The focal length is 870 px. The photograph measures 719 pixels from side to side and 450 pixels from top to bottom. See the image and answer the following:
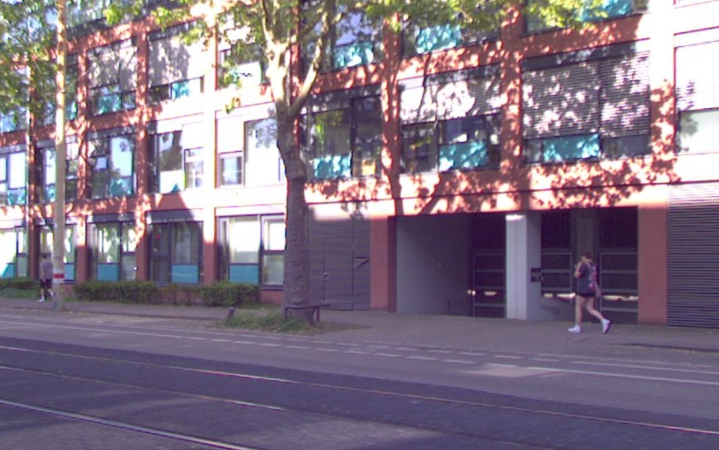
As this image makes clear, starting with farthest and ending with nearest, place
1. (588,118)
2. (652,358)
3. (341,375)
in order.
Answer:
(588,118)
(652,358)
(341,375)

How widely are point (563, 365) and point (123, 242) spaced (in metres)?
22.9

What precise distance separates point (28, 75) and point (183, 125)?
20.6ft

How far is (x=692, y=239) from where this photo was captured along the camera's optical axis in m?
19.8

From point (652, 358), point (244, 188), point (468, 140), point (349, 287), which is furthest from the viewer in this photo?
point (244, 188)

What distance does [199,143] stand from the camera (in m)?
29.7

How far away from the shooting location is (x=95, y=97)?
3341cm

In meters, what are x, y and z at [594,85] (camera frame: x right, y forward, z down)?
(5.53, 21.23, -3.19)

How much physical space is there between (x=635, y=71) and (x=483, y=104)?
3948 mm

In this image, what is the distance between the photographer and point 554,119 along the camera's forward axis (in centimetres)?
2186

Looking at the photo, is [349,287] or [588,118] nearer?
[588,118]

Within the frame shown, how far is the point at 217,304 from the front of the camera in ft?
87.5

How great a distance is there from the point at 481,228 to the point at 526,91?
9339 mm

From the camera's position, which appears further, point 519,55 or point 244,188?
point 244,188

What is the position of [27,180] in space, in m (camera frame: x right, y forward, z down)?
(-14.11, 35.96, -1.82)

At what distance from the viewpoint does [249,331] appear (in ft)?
64.4

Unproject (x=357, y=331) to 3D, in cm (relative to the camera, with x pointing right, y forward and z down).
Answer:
(-8, 1938, 232)

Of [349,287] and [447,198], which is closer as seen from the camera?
[447,198]

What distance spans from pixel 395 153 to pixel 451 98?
223 centimetres

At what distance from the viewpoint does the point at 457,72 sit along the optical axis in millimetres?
23477

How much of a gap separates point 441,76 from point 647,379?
1384cm

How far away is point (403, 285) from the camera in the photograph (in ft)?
83.0

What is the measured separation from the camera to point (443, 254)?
88.8 feet
